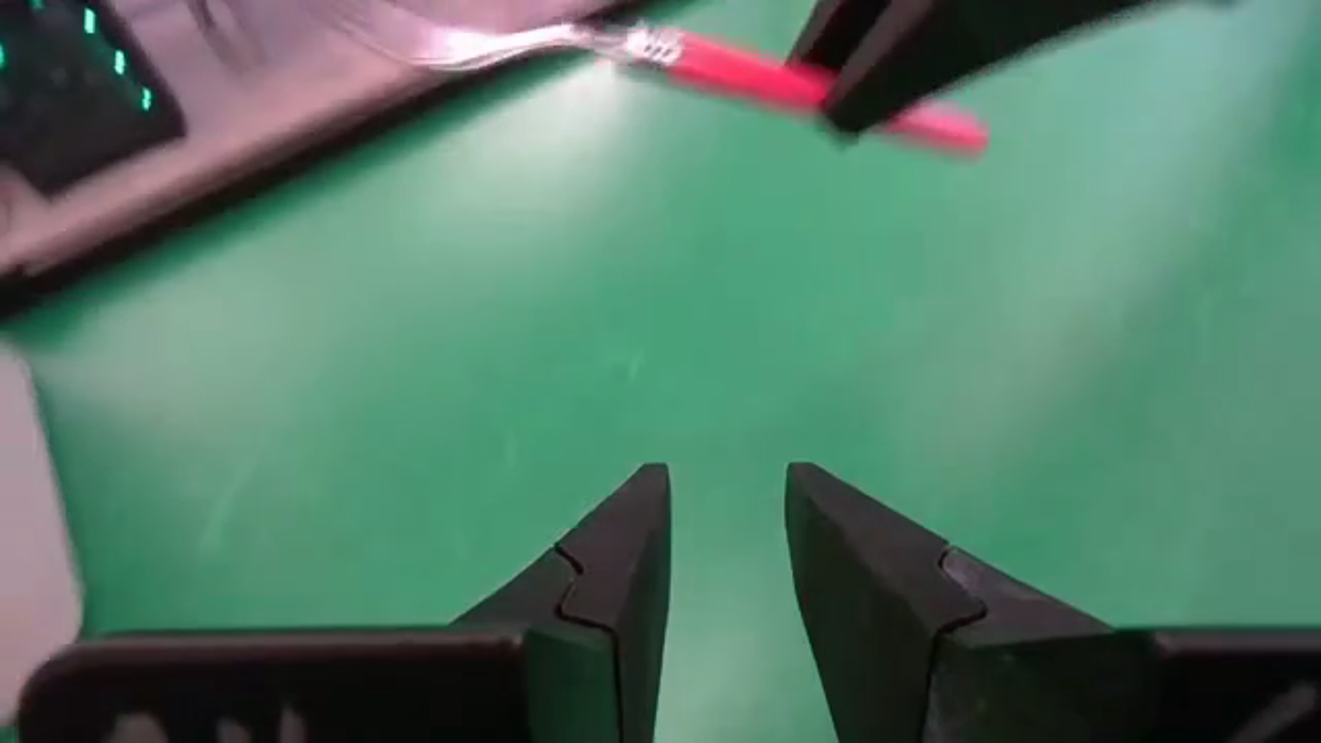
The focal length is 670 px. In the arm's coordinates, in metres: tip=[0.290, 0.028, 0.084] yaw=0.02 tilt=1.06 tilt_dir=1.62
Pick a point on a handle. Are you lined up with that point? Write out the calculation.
Handle: at (764, 75)
Spot straight below the gripper: (727, 677)
Offset right in the picture ≈ 0.014 m
Offset up in the picture ≈ 0.093 m
Picture right, in the arm's axes = (cos(yaw), sin(yaw)) = (cos(0.02), sin(0.02)) = (1.000, 0.020)
Picture up, in the arm's axes = (-sin(yaw), cos(yaw)) = (-0.020, 1.000)
Move = offset right × picture right + offset up × picture up = 0.014 × (1.000, 0.020) + 0.093 × (-0.020, 1.000) = (0.012, 0.093) m
New position = tip + move = (0.290, 0.028) + (0.012, 0.093) = (0.302, 0.121) m
Length of the move = √(0.012² + 0.093²) = 0.094 m
Lined up (within 0.02 m)? 0.094 ≥ 0.02, so no
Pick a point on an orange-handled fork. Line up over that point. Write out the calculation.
Orange-handled fork: at (488, 50)
Spot straight below the gripper: (727, 677)
Offset right in the picture ≈ -0.125 m
Offset up in the picture ≈ 0.362 m
Picture right, in the arm's axes = (cos(yaw), sin(yaw)) = (cos(0.02), sin(0.02)) = (1.000, 0.020)
Picture up, in the arm's axes = (-sin(yaw), cos(yaw)) = (-0.020, 1.000)
Move = offset right × picture right + offset up × picture up = -0.125 × (1.000, 0.020) + 0.362 × (-0.020, 1.000) = (-0.132, 0.359) m
New position = tip + move = (0.290, 0.028) + (-0.132, 0.359) = (0.158, 0.387) m
Length of the move = √((-0.132)² + 0.359²) = 0.382 m
Lined up to begin with (within 0.02 m)? 0.382 ≥ 0.02, so no
